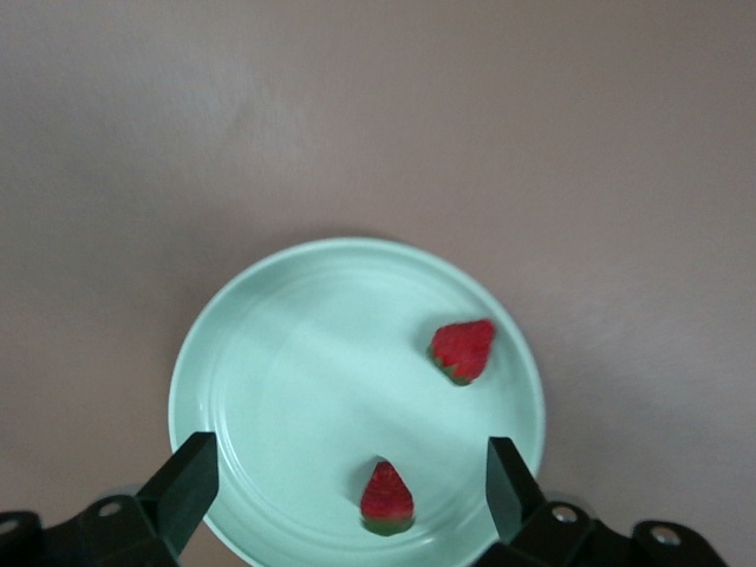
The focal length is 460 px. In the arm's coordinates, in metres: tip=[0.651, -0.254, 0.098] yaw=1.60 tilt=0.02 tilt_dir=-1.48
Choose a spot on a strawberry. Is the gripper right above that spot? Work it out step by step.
Strawberry: at (461, 345)
Where the gripper would land: (366, 383)
Error right in the image ≈ 0.051 m
Error up in the image ≈ 0.026 m
Image right, in the arm's axes = (cos(yaw), sin(yaw)) = (cos(1.60), sin(1.60)) = (-0.029, 1.000)
Image up, in the arm's axes = (-sin(yaw), cos(yaw)) = (-1.000, -0.029)
Move = error right × image right + error up × image up = 0.051 × (-0.029, 1.000) + 0.026 × (-1.000, -0.029) = (-0.027, 0.050) m
Goal = tip + move = (0.651, -0.254) + (-0.027, 0.050) = (0.624, -0.204) m
Distance to move = √((-0.027)² + 0.050²) = 0.057 m
Lined up (within 0.02 m)? 0.057 ≥ 0.02, so no
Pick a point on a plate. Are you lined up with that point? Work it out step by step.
Plate: at (302, 365)
Where the gripper would land: (366, 383)
Error right in the image ≈ -0.036 m
Error up in the image ≈ 0.010 m
Image right, in the arm's axes = (cos(yaw), sin(yaw)) = (cos(1.60), sin(1.60)) = (-0.029, 1.000)
Image up, in the arm's axes = (-sin(yaw), cos(yaw)) = (-1.000, -0.029)
Move = error right × image right + error up × image up = -0.036 × (-0.029, 1.000) + 0.010 × (-1.000, -0.029) = (-0.009, -0.036) m
Goal = tip + move = (0.651, -0.254) + (-0.009, -0.036) = (0.642, -0.290) m
Distance to move = √((-0.009)² + (-0.036)²) = 0.037 m
Lined up (within 0.02 m)? 0.037 ≥ 0.02, so no
